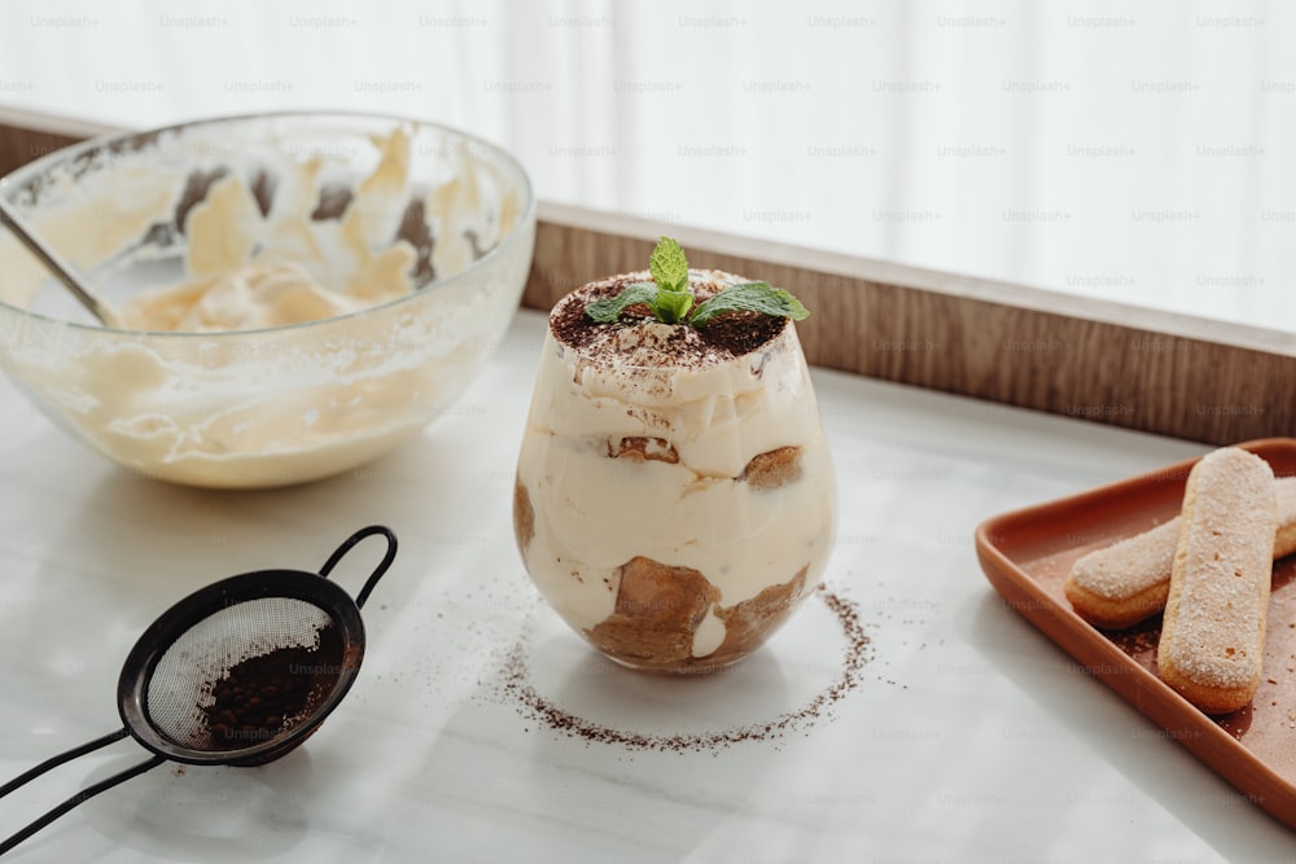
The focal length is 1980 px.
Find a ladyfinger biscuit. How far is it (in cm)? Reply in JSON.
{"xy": [1221, 582], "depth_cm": 60.3}
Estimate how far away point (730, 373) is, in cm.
55.6
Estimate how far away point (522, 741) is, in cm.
60.8
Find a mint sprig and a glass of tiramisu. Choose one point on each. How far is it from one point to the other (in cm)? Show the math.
Mint sprig: at (681, 299), depth: about 57.3 cm
Glass of tiramisu: at (673, 468), depth: about 56.1 cm
Gap across the image: about 4.9 cm
Depth gap = 57.3 - 56.1 = 1.2 cm
Total distance = sqrt(gap across the image^2 + depth gap^2) = sqrt(4.9^2 + 1.2^2) = 5.0 cm
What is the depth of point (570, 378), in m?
0.57
